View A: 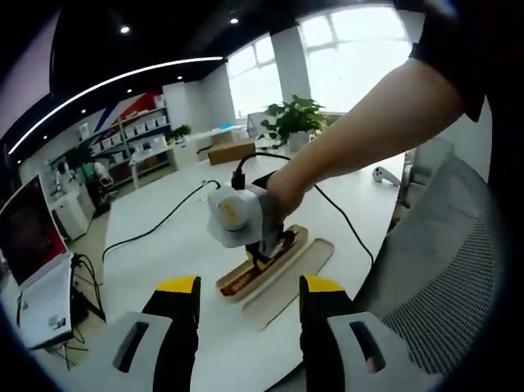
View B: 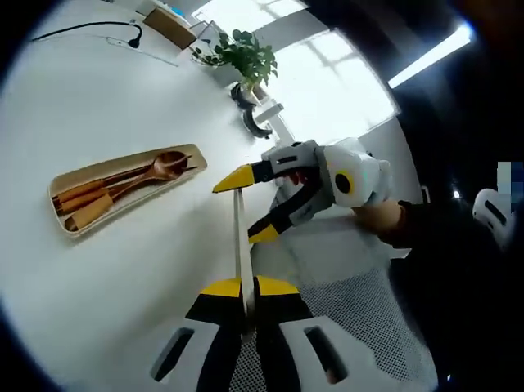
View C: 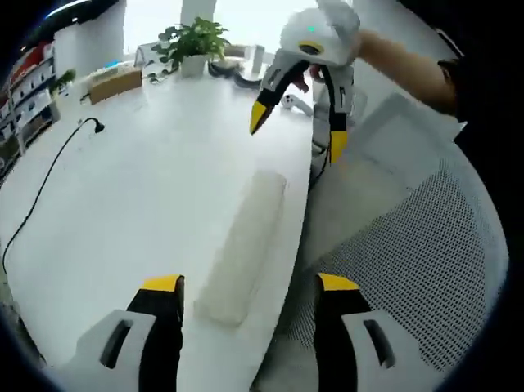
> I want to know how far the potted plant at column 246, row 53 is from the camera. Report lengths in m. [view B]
0.68 metres.
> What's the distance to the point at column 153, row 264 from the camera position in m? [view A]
0.38 metres.
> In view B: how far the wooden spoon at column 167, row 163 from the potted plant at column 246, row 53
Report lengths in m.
0.87 metres.
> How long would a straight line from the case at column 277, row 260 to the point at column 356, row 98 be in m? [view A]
2.58 metres.
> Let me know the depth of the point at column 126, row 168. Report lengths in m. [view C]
0.27 metres.
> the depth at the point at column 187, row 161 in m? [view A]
2.92 metres.
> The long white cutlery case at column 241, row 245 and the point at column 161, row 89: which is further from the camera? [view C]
The point at column 161, row 89.
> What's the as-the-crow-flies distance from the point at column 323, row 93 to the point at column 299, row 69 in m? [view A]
0.62 metres.
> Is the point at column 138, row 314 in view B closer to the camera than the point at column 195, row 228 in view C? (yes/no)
Yes.
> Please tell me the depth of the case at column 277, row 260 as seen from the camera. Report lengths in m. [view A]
0.34 metres.
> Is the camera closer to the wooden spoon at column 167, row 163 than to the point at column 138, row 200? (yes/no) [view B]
No.
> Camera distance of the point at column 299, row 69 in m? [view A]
2.26 metres.
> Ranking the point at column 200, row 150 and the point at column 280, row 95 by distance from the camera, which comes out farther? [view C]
The point at column 200, row 150.
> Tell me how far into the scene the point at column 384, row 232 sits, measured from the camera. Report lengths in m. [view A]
0.35 metres.
